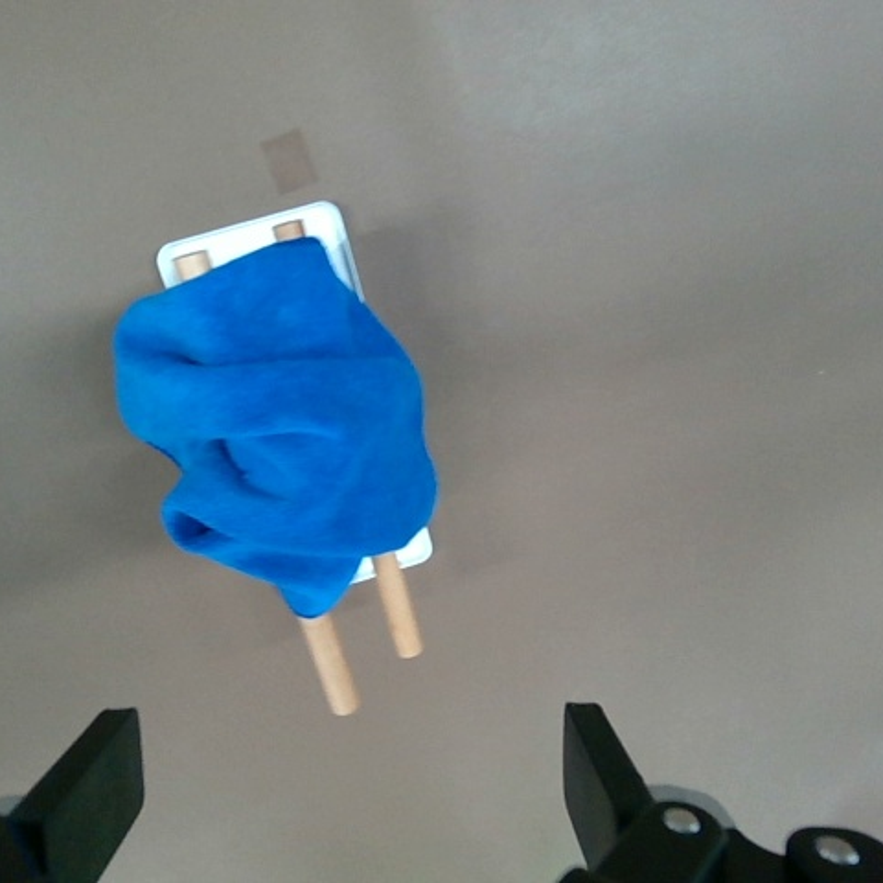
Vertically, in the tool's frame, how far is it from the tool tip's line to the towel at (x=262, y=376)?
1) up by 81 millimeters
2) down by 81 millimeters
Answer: 1) up by 81 millimeters
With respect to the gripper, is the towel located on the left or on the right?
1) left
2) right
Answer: 1) left
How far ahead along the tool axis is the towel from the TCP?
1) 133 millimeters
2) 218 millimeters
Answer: 1) 133 millimeters
